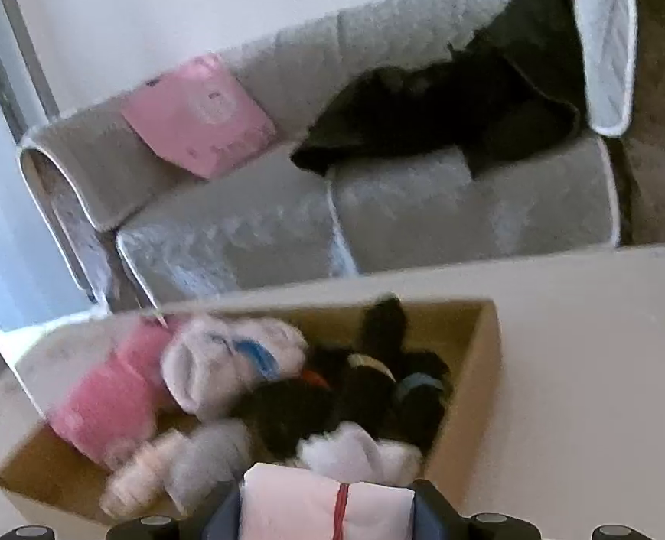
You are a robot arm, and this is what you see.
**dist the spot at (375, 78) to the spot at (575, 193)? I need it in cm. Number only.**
52

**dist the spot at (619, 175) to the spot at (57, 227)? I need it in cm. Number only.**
142

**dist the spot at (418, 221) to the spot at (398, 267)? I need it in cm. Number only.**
11

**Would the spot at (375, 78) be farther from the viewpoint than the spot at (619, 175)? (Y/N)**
Y

